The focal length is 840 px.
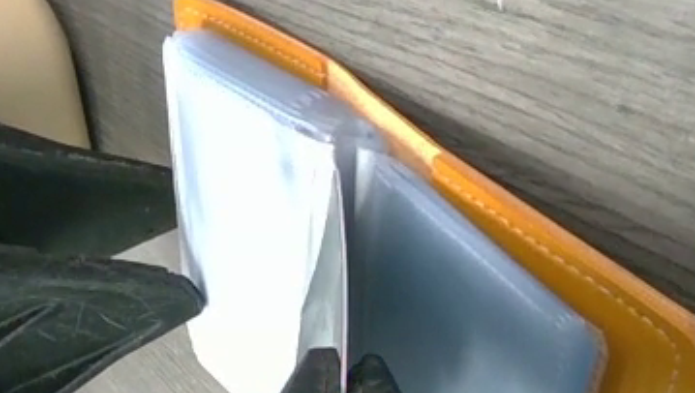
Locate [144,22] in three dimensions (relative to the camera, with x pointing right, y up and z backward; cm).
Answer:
(-6.0, 5.1, -25.3)

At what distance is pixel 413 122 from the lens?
0.532 ft

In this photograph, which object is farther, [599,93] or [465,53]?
[465,53]

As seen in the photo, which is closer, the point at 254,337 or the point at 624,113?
the point at 624,113

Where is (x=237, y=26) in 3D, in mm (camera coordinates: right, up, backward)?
(-25, 39, -198)

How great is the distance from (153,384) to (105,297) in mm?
160

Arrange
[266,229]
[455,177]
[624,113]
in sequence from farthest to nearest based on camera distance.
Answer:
[266,229] > [455,177] > [624,113]

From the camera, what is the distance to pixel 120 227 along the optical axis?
24.9 cm

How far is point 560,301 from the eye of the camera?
0.127 meters

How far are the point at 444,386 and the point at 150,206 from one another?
0.124 metres

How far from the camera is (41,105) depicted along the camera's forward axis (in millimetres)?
299

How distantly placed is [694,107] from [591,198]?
2.4 cm

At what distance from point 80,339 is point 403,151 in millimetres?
109

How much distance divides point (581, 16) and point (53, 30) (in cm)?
22.8

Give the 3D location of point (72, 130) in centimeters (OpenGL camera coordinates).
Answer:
(-10.0, 2.3, -30.9)

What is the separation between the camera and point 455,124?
152 mm

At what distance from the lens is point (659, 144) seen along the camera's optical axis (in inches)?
4.66

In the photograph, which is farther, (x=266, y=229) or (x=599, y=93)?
(x=266, y=229)

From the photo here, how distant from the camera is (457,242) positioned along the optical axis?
5.48 inches

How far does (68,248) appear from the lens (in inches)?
9.94

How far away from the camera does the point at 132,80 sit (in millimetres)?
273

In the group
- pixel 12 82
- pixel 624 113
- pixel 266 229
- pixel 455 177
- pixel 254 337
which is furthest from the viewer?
pixel 12 82

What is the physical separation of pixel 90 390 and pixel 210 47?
1.044ft
